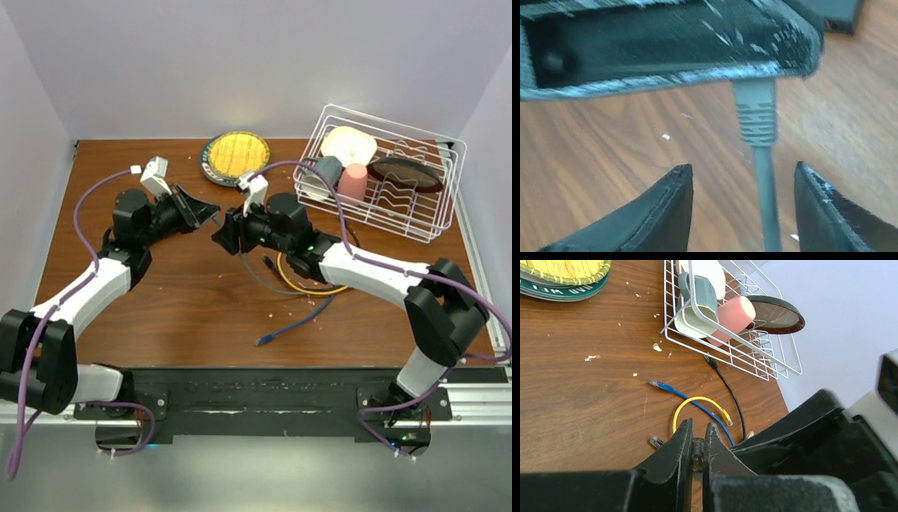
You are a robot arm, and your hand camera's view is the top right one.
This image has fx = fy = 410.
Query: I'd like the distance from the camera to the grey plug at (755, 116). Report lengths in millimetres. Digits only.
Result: 124
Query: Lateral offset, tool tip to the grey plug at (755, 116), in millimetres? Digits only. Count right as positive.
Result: +4
